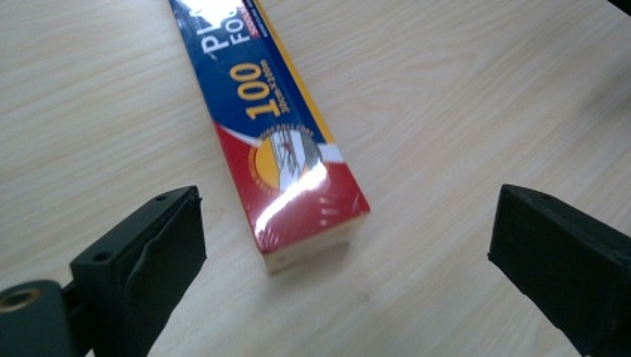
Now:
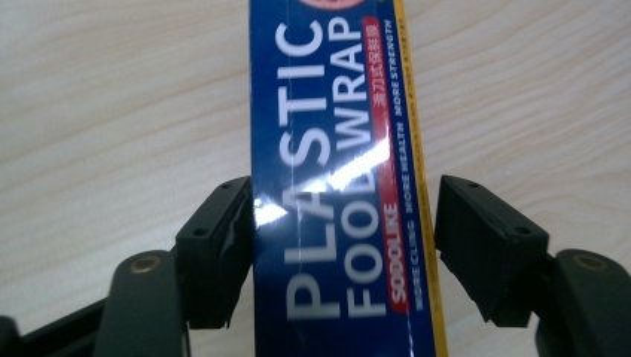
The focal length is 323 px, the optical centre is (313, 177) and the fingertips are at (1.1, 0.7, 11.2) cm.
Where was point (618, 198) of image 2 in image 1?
[423, 77]
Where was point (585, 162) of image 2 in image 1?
[399, 62]
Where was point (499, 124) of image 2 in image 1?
[341, 48]
